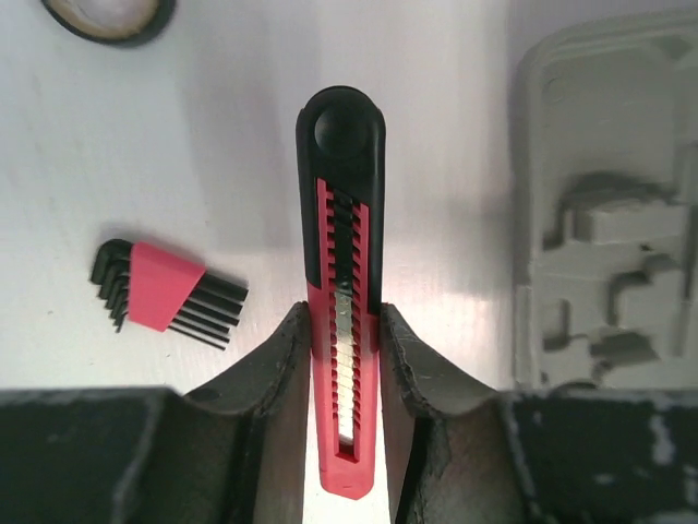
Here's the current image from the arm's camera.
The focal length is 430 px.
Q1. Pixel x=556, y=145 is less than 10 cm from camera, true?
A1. no

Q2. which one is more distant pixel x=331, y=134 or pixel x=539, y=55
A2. pixel x=539, y=55

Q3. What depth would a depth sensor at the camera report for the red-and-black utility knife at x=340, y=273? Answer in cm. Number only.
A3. 13.0

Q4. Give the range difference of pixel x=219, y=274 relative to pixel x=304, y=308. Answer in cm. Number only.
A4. 4.2

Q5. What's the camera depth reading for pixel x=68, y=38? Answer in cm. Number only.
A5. 14.8

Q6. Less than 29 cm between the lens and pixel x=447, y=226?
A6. yes

